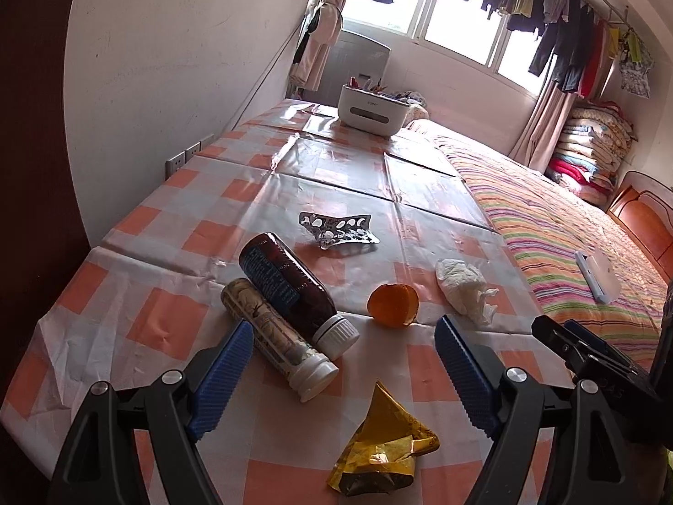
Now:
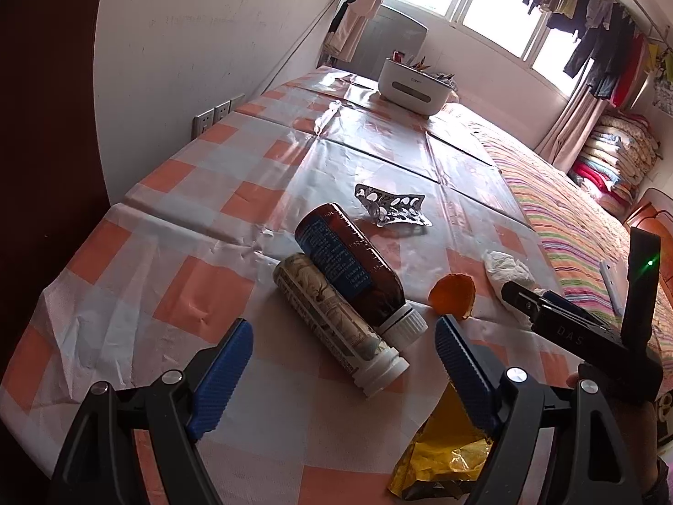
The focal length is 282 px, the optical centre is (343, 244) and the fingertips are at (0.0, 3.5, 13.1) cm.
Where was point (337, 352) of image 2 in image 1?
[272, 359]
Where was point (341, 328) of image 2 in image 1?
[272, 339]
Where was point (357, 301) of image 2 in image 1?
[290, 316]
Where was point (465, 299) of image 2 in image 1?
[401, 307]
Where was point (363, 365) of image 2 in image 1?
[292, 370]
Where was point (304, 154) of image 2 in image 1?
[259, 190]
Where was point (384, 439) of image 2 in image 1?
[323, 438]
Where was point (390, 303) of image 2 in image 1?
[319, 315]
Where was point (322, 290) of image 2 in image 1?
[258, 308]
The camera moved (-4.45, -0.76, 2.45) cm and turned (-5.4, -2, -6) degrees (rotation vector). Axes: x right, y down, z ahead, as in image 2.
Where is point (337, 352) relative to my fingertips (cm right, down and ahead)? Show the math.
In image 1: (272, 359)
Lens distortion: too large to triangulate
Depth by eye ≈ 15.5 cm
Right of the camera ≈ -0.4 cm
Down from the camera ≈ 6.2 cm
Offset = (right, down, depth) − fingertips = (-0.4, 6.2, 15.5) − (0.0, 3.5, 13.1) = (-0.4, 2.7, 2.4) cm
Would closing now pinch that exact spot? no
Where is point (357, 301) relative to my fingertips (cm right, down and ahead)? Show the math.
In image 1: (290, 316)
Lens distortion: small
Corrected for the turn = (290, 316) rotated by (5.4, 2, 6) degrees = (295, 283)
Parallax in x = 295 − 357 = -62 px
Pixels from centre = 295 − 343 = -48 px
Depth = (focal length × move right − pixels from centre × move ahead) ÷ parallax = (282 × (-4.45) − (-48) × 2.45) ÷ (-62) = (-1254.9 − (-117.6)) ÷ (-62) = -1137.3 ÷ (-62) = 18.3 cm
Right of the camera = (x − centre x) × depth ÷ focal length = (357 − 343) × 18.3 ÷ 282 = 0.9 cm
Down from the camera = (y − centre y) × depth ÷ focal length = (301 − 244) × 18.3 ÷ 282 = 3.7 cm
Offset = (right, down, depth) − fingertips = (0.9, 3.7, 18.3) − (0.0, 3.5, 13.1) = (0.9, 0.2, 5.2) cm
Would closing now pinch that exact spot? no
